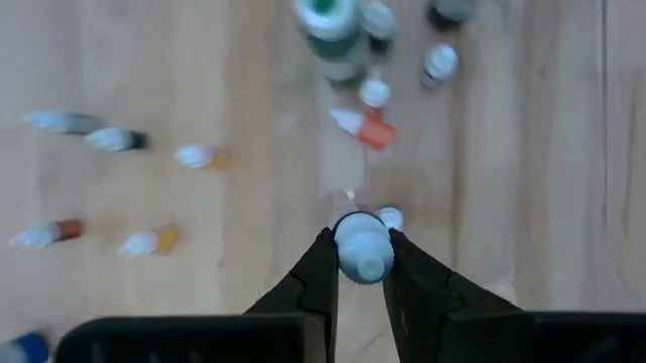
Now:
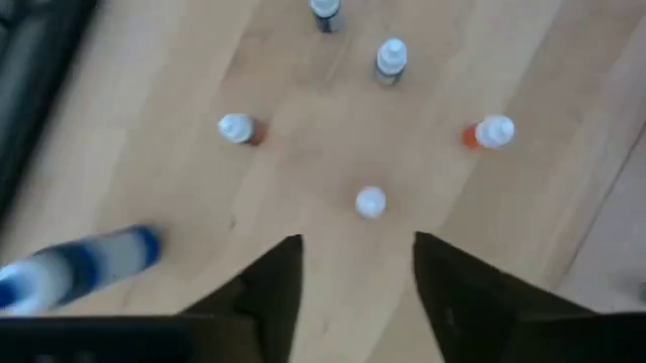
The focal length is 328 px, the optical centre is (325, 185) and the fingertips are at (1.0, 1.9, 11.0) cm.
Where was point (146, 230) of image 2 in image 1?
[31, 335]
